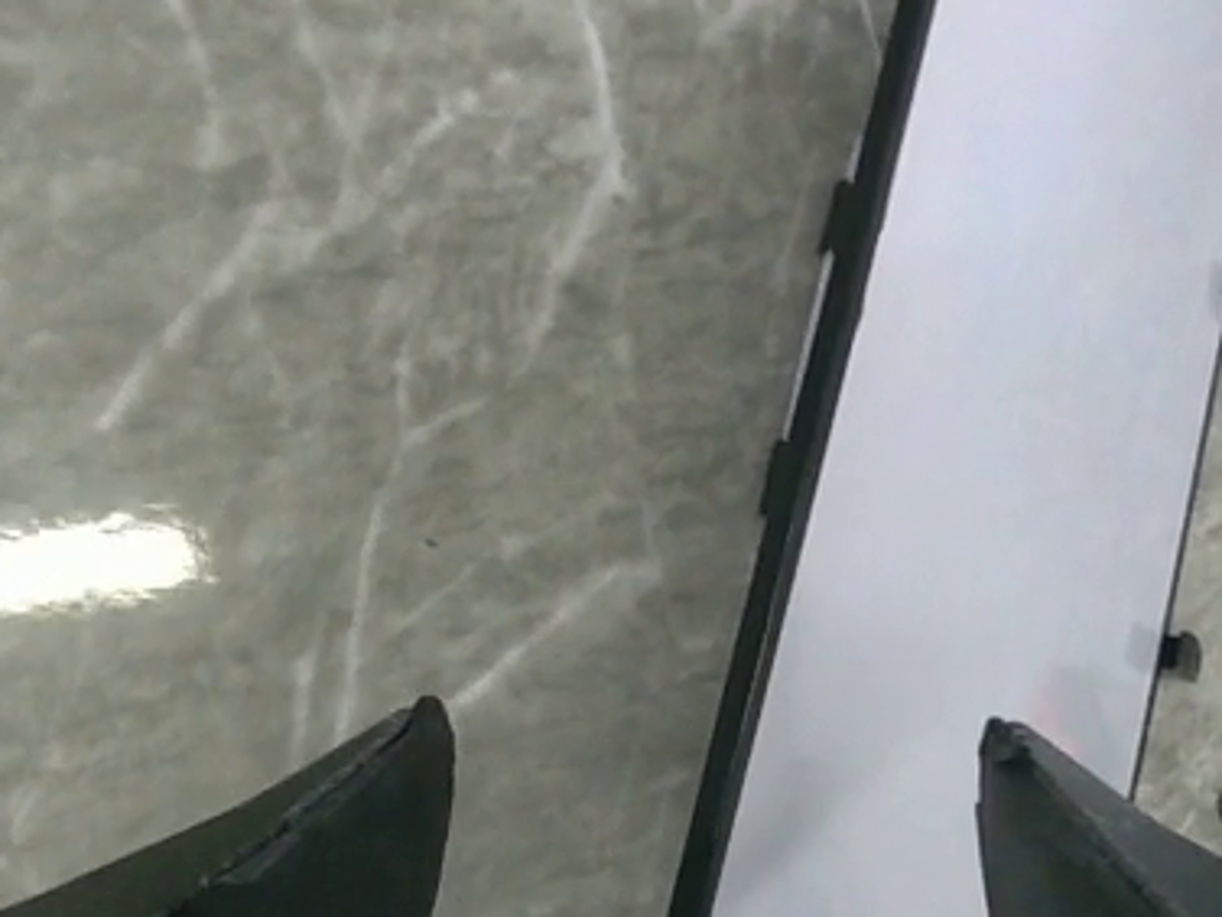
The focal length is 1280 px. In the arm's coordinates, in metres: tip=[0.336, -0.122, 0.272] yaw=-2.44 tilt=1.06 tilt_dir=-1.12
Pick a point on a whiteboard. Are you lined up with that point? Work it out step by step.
Whiteboard: pixel (979, 499)
Spot straight below the gripper: (393, 739)
Error right in the picture ≈ 0.097 m
Error up in the picture ≈ 0.053 m
Picture right, in the arm's axes = (cos(yaw), sin(yaw)) = (cos(-2.44), sin(-2.44)) = (-0.764, -0.645)
Picture up, in the arm's axes = (-sin(yaw), cos(yaw)) = (0.645, -0.764)
Move = error right × picture right + error up × picture up = 0.097 × (-0.764, -0.645) + 0.053 × (0.645, -0.764) = (-0.040, -0.103) m
Goal = tip + move = (0.336, -0.122) + (-0.040, -0.103) = (0.296, -0.225) m
Length of the move = √((-0.040)² + (-0.103)²) = 0.110 m
Lined up (within 0.02 m)? 0.110 ≥ 0.02, so no
